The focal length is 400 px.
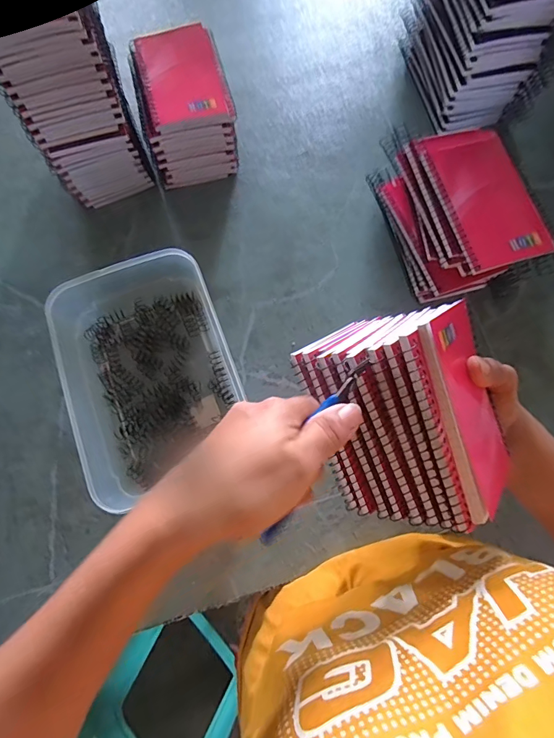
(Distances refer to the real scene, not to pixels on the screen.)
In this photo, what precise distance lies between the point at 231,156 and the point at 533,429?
44.0 centimetres

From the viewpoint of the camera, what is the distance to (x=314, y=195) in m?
0.512

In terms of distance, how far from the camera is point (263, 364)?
1.493ft

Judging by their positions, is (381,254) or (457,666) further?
(381,254)

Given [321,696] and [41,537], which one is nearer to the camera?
[321,696]

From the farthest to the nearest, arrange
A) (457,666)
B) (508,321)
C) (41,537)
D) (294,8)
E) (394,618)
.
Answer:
(294,8) → (508,321) → (41,537) → (394,618) → (457,666)

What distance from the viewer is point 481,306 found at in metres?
0.464

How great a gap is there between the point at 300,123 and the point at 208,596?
58.0 centimetres

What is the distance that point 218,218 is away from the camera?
50.5cm

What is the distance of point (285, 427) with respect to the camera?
0.688ft

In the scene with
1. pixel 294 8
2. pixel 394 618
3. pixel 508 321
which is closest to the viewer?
pixel 394 618

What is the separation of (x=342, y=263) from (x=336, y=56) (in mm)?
331

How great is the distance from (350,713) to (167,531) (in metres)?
0.119

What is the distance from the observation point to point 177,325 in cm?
45.9

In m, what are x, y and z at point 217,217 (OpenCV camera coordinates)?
(-0.074, -0.189, 0.506)

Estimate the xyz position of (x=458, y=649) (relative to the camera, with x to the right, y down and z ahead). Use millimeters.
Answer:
(91, 141, 203)

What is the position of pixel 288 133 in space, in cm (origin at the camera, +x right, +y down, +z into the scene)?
(1.5, -31.4, 53.8)

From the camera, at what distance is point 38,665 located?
160 millimetres

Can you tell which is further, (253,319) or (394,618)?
(253,319)

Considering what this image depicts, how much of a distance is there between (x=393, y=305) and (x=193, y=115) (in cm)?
30.7

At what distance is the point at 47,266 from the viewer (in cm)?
49.8

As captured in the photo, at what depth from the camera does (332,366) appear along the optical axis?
27.8cm

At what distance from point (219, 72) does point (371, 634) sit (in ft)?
1.816
